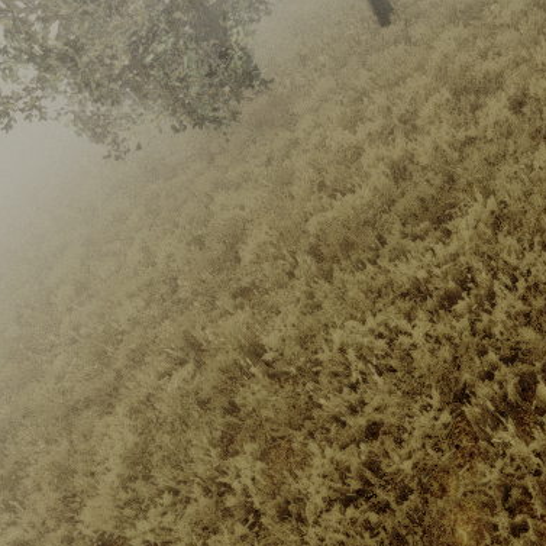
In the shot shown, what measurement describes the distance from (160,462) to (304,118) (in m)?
6.48

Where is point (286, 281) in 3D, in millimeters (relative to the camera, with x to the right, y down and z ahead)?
(206, 120, 6034)

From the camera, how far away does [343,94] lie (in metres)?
9.19

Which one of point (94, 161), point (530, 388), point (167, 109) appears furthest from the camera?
point (94, 161)

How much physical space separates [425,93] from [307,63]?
216 inches

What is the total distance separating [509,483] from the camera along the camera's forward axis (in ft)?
8.75

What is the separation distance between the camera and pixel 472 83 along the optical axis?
5.99 meters

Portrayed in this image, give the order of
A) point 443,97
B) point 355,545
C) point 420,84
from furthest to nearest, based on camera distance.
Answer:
point 420,84 > point 443,97 > point 355,545

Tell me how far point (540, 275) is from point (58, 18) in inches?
382

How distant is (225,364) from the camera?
492 centimetres

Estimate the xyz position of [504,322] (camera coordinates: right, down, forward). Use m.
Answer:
(1.74, 0.37, 3.23)

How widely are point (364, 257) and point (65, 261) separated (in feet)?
31.2

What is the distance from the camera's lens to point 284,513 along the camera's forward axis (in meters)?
3.74

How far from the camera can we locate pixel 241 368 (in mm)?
5391

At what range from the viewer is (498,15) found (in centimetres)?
704

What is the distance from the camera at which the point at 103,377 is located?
269 inches

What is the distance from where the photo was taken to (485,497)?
106 inches

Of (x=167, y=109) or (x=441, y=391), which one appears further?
(x=167, y=109)

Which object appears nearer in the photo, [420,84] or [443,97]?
[443,97]

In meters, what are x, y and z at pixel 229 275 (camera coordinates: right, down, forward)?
(-0.55, 0.05, 6.63)

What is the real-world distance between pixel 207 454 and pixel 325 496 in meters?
1.72

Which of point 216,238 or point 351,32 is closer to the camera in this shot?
point 216,238

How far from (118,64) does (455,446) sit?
904cm
